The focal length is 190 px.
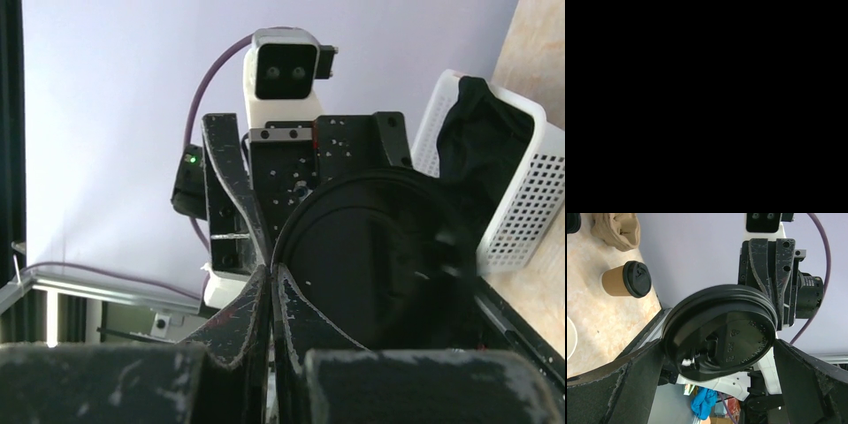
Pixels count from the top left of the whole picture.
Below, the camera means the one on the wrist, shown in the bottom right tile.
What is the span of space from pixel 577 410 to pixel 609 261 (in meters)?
0.533

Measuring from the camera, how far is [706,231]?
634 millimetres

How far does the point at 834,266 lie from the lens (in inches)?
22.89

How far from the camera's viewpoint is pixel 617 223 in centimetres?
50.3

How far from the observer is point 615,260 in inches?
21.17

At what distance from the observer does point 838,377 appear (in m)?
0.071

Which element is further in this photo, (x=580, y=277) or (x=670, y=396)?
(x=670, y=396)

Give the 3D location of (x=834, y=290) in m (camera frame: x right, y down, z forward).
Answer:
(0.435, -0.095, 0.618)

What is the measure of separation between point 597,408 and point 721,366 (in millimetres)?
89

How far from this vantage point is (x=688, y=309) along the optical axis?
0.120 m

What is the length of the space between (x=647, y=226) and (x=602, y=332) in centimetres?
40.9

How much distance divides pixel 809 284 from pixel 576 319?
1.500 ft

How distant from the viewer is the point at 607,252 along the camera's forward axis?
51.1 centimetres

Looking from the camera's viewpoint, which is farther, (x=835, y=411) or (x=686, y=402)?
(x=686, y=402)

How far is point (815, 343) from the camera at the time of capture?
29.19 inches

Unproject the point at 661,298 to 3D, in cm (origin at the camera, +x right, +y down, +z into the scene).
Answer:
(-19.1, -8.5, 80.7)

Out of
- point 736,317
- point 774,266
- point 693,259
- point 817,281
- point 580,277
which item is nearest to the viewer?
point 736,317

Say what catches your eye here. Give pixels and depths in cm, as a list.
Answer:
- round black lid (722, 336): 12.6 cm
- lidded cup (623, 279): 43.6 cm
